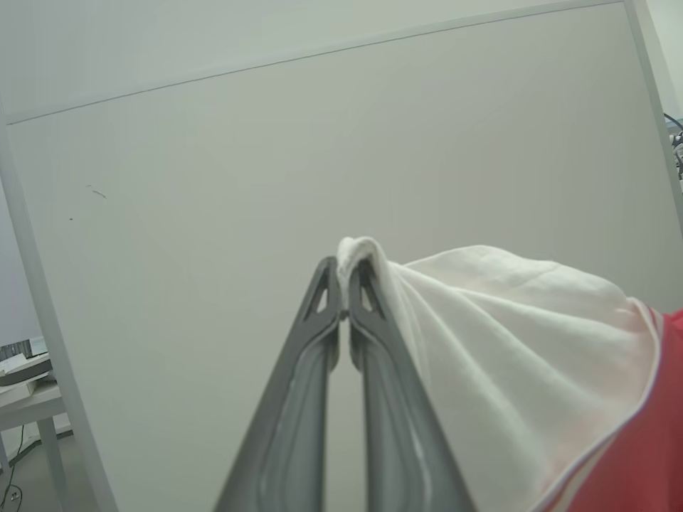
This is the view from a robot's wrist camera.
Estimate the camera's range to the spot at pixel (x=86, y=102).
19.1in, roughly.
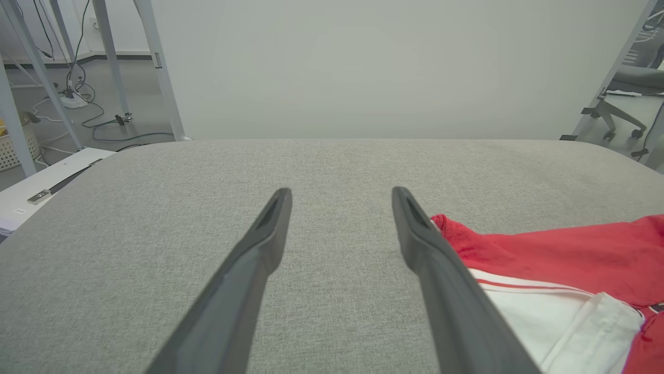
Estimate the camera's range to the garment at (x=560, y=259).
9.6in, roughly.
